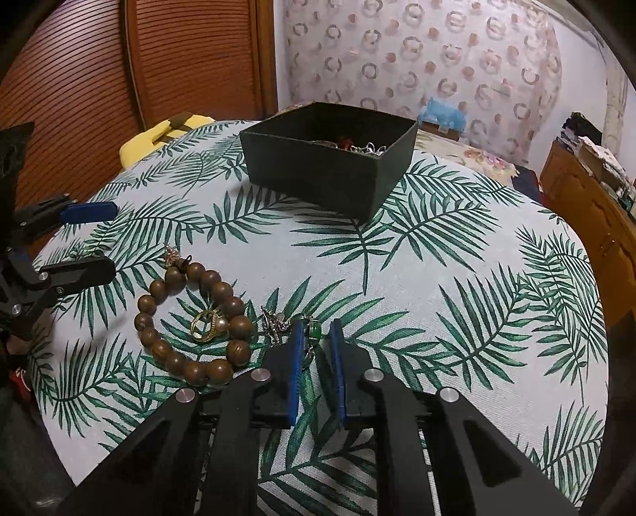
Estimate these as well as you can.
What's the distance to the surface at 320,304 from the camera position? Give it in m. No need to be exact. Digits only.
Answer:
0.14
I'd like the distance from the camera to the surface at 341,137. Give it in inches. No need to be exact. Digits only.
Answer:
10
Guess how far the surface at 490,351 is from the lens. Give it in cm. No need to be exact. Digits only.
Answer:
11
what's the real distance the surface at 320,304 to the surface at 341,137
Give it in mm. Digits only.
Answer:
215
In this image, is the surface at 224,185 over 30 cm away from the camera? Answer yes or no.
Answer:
no
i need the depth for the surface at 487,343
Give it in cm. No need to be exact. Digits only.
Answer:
12
